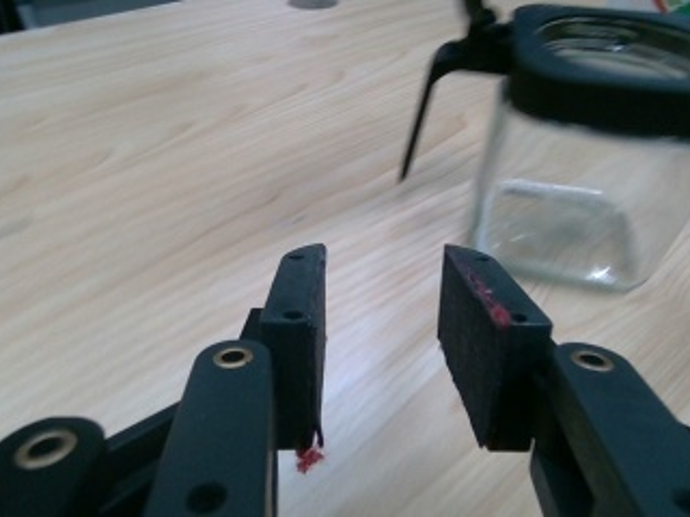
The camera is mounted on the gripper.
- Between the spot at pixel x=516, y=436 and the spot at pixel x=14, y=449, which is nearer the lens? Reply in plain English.
- Should be the spot at pixel x=14, y=449.
- Can you tell if the spot at pixel x=59, y=490 is more than 20 mm away from the camera?
- Yep.
- Checking: how far is the spot at pixel x=231, y=492 from my camera right now? Reply in plain English.
- It's roughly 49 mm from the lens.
- The spot at pixel x=516, y=436 and the spot at pixel x=14, y=449: distance? Reply in plain English.
- I get 74 mm.
- What distance is the spot at pixel x=48, y=479 from the camera at? Reply in plain English.
- About 51 mm.
- How far does the spot at pixel x=186, y=472 lie from the point of view of this shot? Reply in plain English.
- Depth: 51 mm.
- Quick check: how far is the spot at pixel x=171, y=492 from the spot at pixel x=48, y=479? Reply in plain English.
- About 15 mm, straight-line.
- Find the distance between the spot at pixel x=59, y=490 and the spot at pixel x=186, y=472. Reply in plain English.
- 13 mm
